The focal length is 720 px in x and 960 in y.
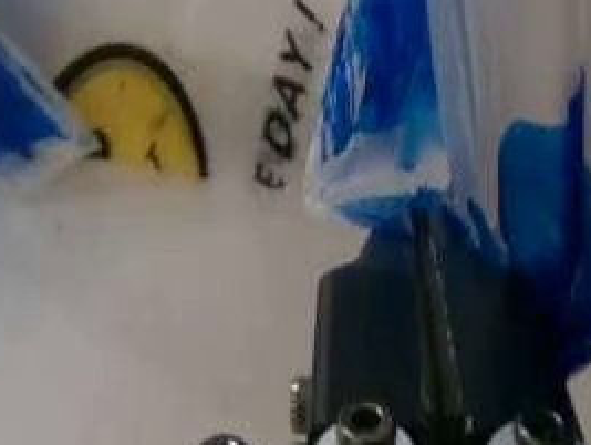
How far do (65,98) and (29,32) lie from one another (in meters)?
0.028

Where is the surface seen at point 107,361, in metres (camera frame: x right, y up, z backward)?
(-0.079, -0.045, -0.312)

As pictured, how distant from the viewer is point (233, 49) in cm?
31.3

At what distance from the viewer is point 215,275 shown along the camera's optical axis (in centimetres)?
33.7

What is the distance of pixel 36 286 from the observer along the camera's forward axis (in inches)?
12.35

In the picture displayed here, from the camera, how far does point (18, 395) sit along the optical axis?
29.9 cm

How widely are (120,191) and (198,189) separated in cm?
3.5

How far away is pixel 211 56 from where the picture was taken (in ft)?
1.029

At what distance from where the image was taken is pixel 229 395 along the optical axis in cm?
32.3

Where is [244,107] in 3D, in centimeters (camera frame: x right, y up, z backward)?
(-2.2, 3.8, -32.7)

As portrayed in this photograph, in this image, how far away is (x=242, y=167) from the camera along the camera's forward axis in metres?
0.341

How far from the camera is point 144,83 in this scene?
1.036ft

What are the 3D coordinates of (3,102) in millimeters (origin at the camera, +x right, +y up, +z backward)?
(-112, 34, -288)

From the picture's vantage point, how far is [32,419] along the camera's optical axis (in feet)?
0.975
